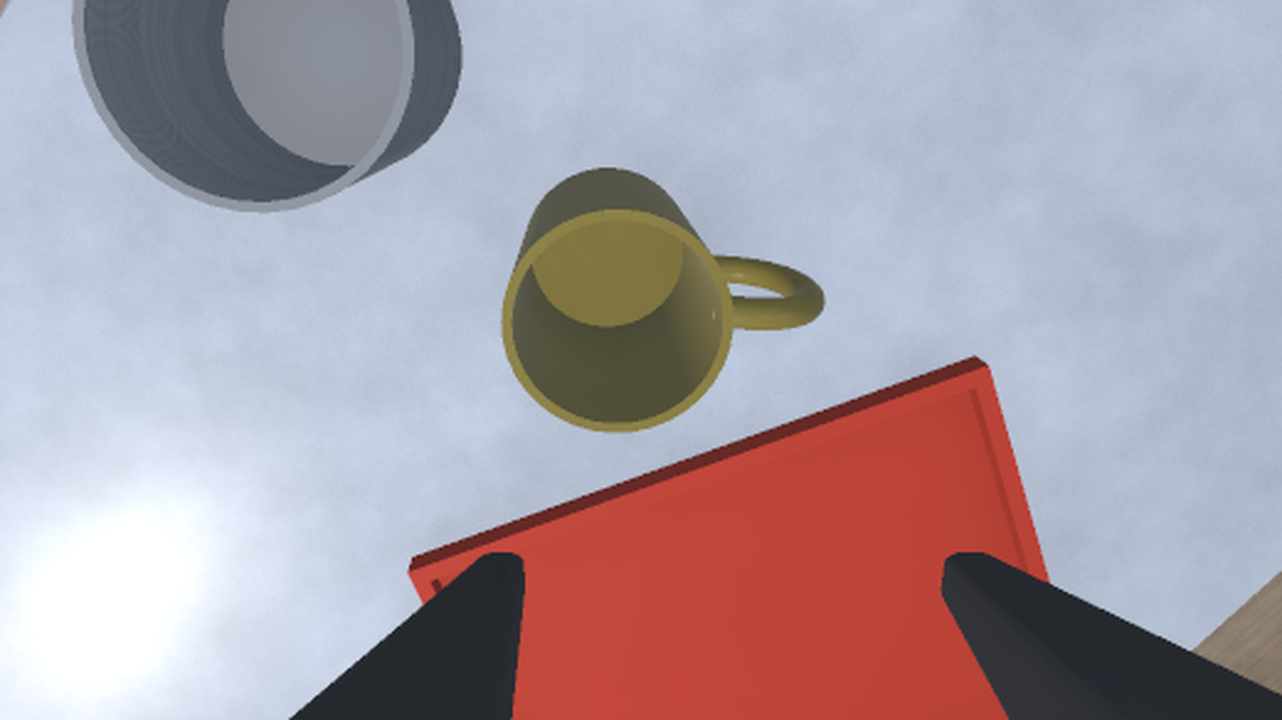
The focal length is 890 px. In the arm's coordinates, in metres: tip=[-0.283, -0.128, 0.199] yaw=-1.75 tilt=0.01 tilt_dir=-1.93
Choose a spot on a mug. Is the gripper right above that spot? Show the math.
Mug: at (632, 304)
Spot straight below the gripper: (641, 267)
Error right in the image ≈ -0.003 m
Error up in the image ≈ -0.015 m
Image right, in the arm's axes = (cos(yaw), sin(yaw)) = (cos(-1.75), sin(-1.75)) = (-0.178, -0.984)
Image up, in the arm's axes = (-sin(yaw), cos(yaw)) = (0.984, -0.178)
Move = error right * image right + error up * image up = -0.003 * (-0.178, -0.984) + (-0.015) * (0.984, -0.178) = (-0.014, 0.006) m
Target = tip + move = (-0.283, -0.128) + (-0.014, 0.006) = (-0.297, -0.122) m
Distance to move = sqrt((-0.014)^2 + 0.006^2) = 0.015 m
Lined up (within 0.02 m)? 0.015 < 0.02, so yes
